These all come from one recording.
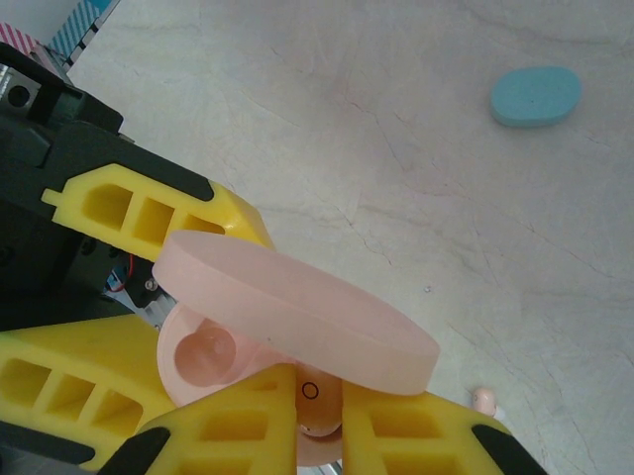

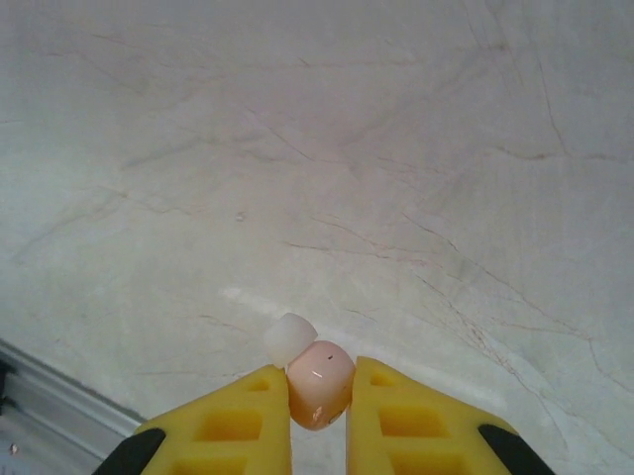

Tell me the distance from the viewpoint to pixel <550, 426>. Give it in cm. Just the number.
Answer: 19.1
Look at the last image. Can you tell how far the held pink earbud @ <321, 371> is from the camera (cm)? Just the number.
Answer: 8.0
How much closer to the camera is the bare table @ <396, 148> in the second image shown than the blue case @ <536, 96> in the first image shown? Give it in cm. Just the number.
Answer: 8.8
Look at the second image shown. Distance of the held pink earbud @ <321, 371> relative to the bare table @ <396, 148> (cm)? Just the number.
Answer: 14.7
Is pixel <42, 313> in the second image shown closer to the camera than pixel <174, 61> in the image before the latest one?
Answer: Yes
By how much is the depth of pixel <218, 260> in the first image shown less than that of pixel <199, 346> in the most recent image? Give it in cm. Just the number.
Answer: 17.9
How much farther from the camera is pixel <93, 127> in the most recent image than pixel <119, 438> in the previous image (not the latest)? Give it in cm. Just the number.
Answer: 16.5
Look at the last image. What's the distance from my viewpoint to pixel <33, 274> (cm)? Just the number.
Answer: 29.7
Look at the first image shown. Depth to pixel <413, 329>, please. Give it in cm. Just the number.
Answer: 8.5
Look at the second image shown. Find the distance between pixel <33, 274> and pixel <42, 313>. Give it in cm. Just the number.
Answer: 3.1
